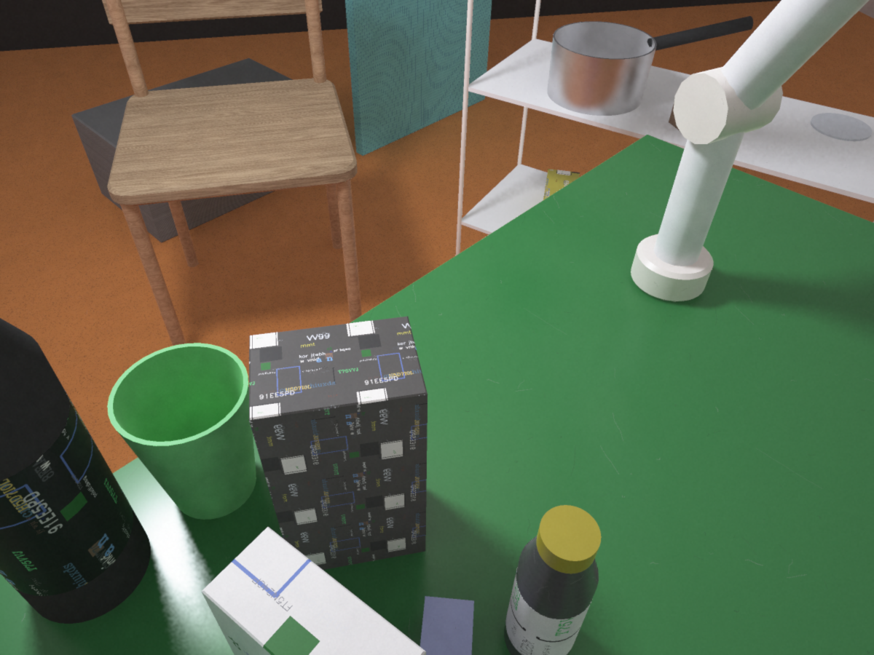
<question>The bottle near (553, 584) to the box near (343, 438), how far? A rough figure will do. Answer in a sentence.</question>
<answer>The Euclidean distance from the bottle near (553, 584) to the box near (343, 438) measures 13cm.</answer>
<question>distance the cup near (186, 409) and the point at (614, 29)
A rough figure will do. Tell me briefly.</question>
<answer>Straight-line distance, the cup near (186, 409) to the point at (614, 29): 102cm.</answer>
<question>For this photo, is the cup near (186, 409) or the box near (343, 438) closer to the camera? Answer in a sentence.</question>
<answer>The nearer to the camera, of the cup near (186, 409) and the box near (343, 438), is the box.</answer>
<question>What depth does the camera see the bottle near (553, 584) at? A rough figure will do. Answer in a sentence.</question>
<answer>Along the camera's viewing axis, the bottle near (553, 584) is 33cm out.</answer>
